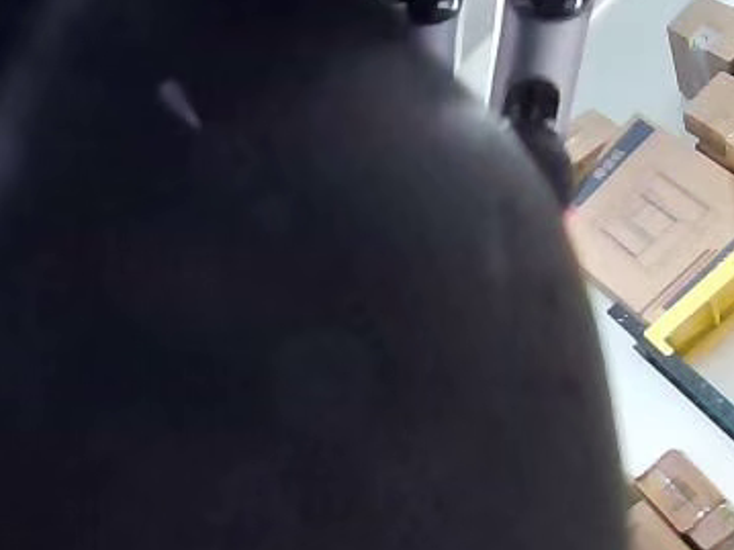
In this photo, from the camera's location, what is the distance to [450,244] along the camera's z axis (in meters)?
0.066

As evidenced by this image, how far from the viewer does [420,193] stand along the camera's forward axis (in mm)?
66

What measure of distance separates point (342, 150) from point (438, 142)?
0.035 ft

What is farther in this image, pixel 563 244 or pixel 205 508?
pixel 563 244

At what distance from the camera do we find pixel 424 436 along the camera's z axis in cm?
6.0

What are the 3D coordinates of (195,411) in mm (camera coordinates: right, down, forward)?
(-15, 12, 54)

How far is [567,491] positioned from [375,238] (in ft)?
0.105

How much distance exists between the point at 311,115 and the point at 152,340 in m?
0.026

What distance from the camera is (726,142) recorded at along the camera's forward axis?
4.519 feet

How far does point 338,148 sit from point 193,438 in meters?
0.031

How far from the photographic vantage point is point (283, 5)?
0.067m

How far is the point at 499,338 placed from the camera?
6.5 centimetres

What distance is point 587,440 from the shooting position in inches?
2.62

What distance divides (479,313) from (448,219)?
10mm

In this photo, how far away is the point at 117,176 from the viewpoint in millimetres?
58

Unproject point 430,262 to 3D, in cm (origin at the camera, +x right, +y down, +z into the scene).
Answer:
(0.6, -0.1, 6.5)

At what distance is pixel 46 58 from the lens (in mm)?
59

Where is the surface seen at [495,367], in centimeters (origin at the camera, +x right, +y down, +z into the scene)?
(1.3, 0.9, 6.5)
